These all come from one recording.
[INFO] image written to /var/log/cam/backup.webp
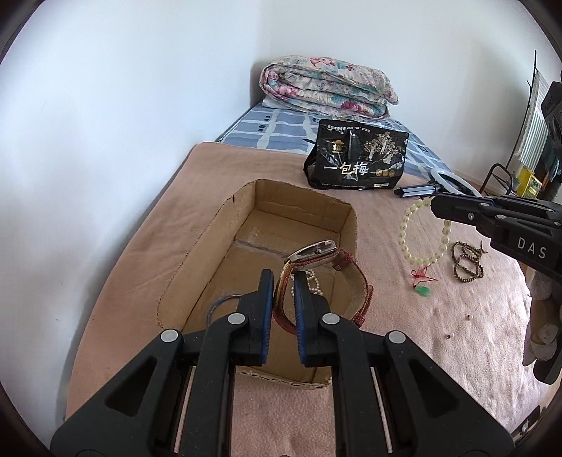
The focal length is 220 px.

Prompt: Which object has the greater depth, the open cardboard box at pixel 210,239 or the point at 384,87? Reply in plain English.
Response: The point at 384,87, I'd say.

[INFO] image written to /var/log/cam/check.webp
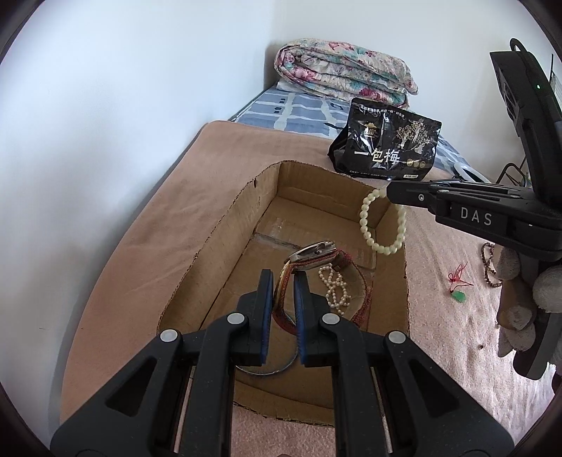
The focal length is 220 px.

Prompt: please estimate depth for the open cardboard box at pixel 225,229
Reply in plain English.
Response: I'd estimate 199 mm.

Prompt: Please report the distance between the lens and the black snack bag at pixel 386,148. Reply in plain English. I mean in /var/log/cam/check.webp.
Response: Close to 362 mm.

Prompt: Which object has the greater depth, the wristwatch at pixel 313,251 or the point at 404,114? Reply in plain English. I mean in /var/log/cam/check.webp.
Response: I think the point at 404,114.

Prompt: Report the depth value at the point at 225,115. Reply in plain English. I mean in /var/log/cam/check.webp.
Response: I'd say 566 mm.

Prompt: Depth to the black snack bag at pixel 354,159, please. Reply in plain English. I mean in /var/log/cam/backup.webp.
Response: 429 mm, roughly.

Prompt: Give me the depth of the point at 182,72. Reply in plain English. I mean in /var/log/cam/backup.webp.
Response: 356 mm from the camera.

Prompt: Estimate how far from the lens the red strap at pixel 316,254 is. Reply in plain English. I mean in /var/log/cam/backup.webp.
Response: I'd estimate 121 mm.

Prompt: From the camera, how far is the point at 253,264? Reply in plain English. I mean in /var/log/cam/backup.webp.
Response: Roughly 288 mm.

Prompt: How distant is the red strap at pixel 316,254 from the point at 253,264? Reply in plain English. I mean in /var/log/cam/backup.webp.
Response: 181 mm or so.

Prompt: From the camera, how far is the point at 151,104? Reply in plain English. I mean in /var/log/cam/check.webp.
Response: About 251 mm.

